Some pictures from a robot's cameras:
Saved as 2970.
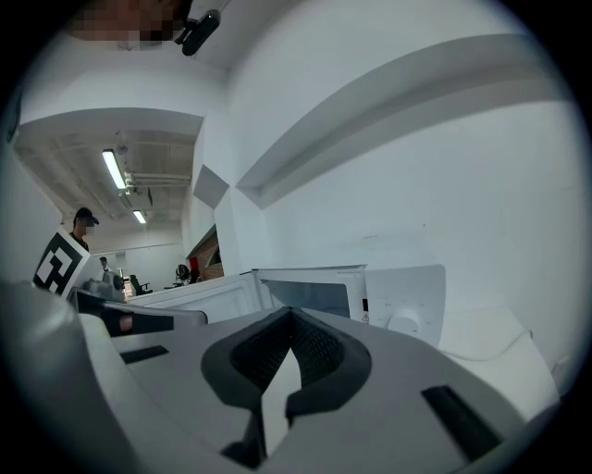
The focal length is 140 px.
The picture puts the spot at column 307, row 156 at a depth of 0.571 meters.
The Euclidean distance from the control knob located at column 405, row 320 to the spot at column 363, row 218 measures 0.372 meters.
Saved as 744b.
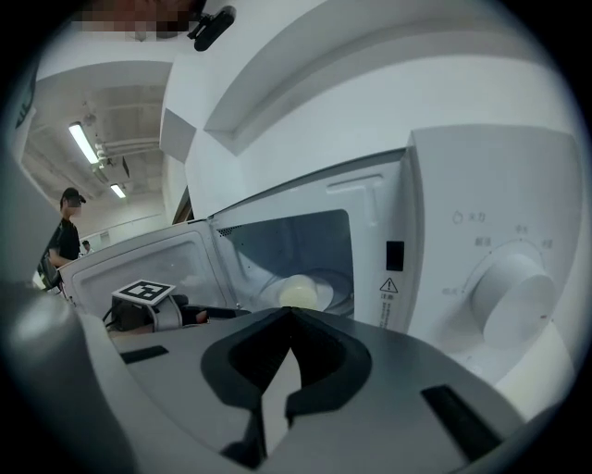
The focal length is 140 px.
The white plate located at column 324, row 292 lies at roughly 0.252 meters from the camera.
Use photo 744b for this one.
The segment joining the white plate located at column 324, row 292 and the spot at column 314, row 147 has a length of 0.388 meters.
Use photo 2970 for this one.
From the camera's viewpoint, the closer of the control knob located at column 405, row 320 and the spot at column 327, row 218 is the control knob located at column 405, row 320.
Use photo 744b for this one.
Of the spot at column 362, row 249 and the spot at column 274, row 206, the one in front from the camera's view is the spot at column 362, row 249.
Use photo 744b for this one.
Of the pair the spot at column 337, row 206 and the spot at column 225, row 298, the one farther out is the spot at column 225, row 298.
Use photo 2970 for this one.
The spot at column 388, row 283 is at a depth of 0.141 meters.
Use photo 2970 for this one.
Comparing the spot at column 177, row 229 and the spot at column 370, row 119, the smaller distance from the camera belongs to the spot at column 370, row 119.
